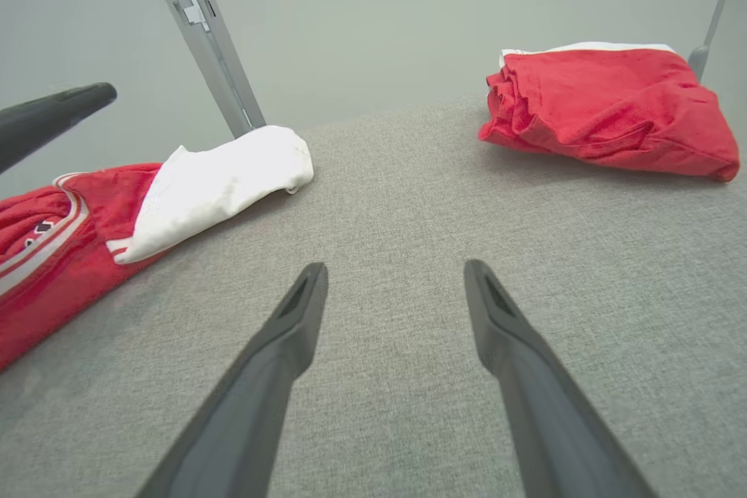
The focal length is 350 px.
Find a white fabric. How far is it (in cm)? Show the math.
Pixel: (210, 182)
Endpoints: (139, 212), (303, 140)
Size in pixels = sqrt((303 - 139)^2 + (212 - 140)^2) = 179 px
True size: about 13.0 cm
Depth = focal length * true size / size in pixels = 350 * 13.0 / 179 = 25.4 cm
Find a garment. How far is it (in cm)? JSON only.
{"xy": [73, 235], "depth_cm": 22.7}
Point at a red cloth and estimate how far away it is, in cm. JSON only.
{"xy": [613, 109], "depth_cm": 22.1}
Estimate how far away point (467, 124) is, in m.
0.329
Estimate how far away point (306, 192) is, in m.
0.281
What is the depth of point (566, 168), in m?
0.250
